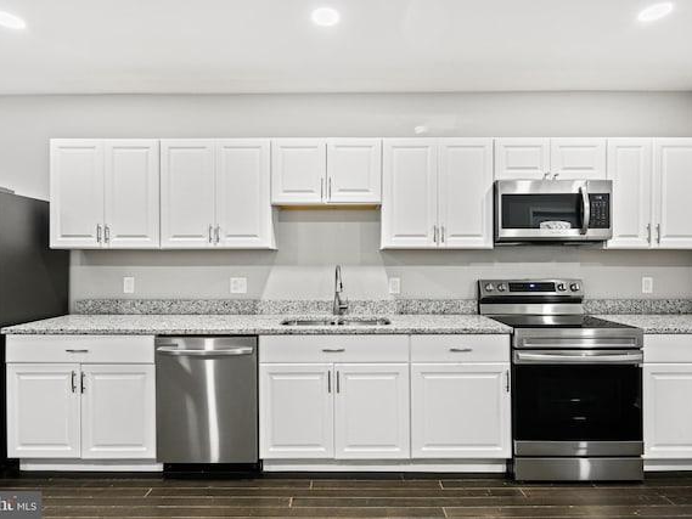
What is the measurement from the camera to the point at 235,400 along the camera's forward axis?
2966 millimetres

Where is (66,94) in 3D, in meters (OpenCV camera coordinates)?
(-2.00, -1.18, 3.75)

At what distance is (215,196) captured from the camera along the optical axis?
338cm

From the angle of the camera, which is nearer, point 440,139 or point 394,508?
point 394,508

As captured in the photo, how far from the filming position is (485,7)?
8.34 ft

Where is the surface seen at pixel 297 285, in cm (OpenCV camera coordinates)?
(-35, 18, 373)

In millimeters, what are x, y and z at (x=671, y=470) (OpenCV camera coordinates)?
(1901, 1234, 3060)

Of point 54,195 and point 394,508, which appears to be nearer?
point 394,508

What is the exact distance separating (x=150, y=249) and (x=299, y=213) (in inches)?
42.7

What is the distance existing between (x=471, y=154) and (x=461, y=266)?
0.80 metres

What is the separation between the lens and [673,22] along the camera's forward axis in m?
2.70

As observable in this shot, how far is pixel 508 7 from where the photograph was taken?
8.34ft

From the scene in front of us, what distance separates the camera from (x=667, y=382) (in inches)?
117

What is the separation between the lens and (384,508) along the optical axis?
265cm

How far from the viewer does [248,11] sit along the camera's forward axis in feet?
8.49

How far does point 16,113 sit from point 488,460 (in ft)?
12.9

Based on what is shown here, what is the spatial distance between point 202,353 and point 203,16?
1780 mm

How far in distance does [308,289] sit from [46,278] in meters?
1.73

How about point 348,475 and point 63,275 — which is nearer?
point 348,475

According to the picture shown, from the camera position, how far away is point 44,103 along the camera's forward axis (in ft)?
12.3

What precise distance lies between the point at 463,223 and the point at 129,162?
2187 millimetres
